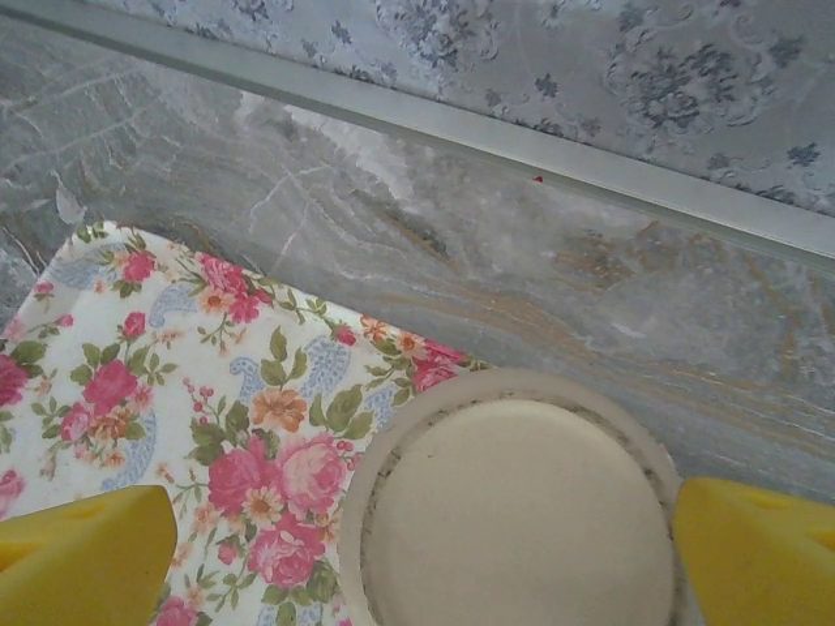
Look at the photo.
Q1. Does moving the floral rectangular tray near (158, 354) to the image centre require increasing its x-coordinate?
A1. yes

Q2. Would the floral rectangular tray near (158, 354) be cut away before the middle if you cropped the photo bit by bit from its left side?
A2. yes

